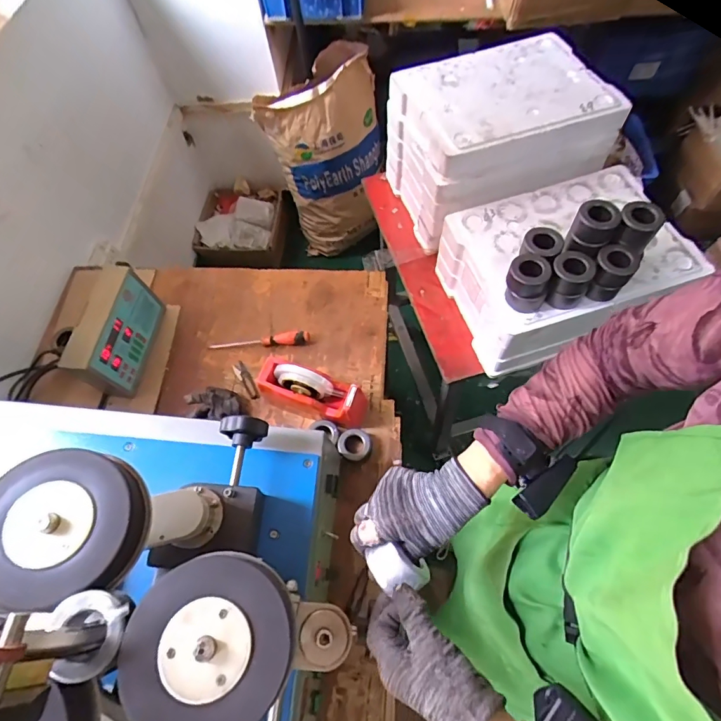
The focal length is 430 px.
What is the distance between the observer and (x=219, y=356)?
939 mm

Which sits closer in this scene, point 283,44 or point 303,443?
point 303,443

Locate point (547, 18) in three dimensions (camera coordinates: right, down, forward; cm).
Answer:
(56.0, -102.6, 129.3)

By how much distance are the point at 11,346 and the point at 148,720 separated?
2.765ft

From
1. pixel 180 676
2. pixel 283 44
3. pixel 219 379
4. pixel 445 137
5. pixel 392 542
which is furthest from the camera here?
pixel 283 44

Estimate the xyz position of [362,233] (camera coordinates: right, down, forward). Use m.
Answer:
(0.009, -0.511, 1.733)

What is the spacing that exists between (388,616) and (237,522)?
0.747 ft

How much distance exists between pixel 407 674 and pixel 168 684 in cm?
18.8

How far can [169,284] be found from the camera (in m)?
1.012

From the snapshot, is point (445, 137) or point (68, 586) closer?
point (68, 586)

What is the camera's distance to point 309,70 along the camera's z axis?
52.27 inches

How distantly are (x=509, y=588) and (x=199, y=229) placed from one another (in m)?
1.622

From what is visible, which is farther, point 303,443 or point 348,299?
point 348,299

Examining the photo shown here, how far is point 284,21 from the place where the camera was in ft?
4.114

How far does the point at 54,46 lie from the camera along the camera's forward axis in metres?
1.004

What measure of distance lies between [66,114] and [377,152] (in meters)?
0.902

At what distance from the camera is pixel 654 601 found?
0.235m

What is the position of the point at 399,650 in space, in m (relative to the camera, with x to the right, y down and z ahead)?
(0.034, 0.249, 0.370)

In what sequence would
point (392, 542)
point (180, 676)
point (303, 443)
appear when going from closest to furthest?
point (180, 676) < point (392, 542) < point (303, 443)

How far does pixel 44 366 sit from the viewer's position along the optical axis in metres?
0.911

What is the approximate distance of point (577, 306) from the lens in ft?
2.354

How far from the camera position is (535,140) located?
0.802 metres

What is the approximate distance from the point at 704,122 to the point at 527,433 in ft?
5.816
